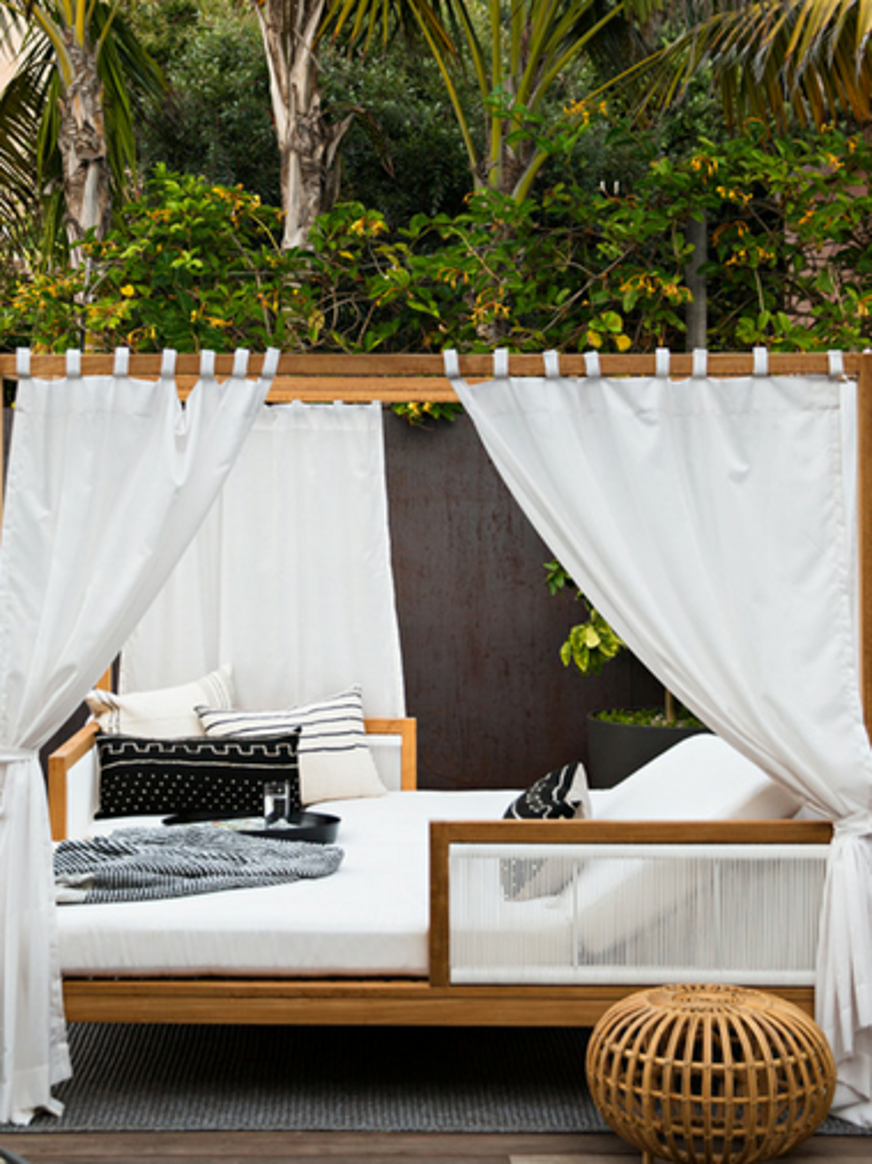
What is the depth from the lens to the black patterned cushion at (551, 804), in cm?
411.7
